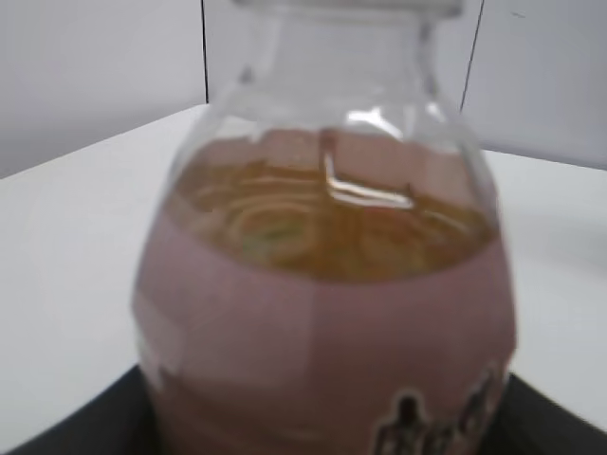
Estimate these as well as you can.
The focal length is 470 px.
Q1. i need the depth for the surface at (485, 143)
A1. 601 mm

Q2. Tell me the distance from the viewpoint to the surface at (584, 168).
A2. 545 mm

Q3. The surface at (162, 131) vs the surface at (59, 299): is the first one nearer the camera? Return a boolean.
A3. false

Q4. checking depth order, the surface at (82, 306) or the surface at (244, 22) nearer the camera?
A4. the surface at (82, 306)

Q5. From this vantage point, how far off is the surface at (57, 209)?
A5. 383 mm

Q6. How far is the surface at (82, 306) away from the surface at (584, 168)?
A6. 539 mm

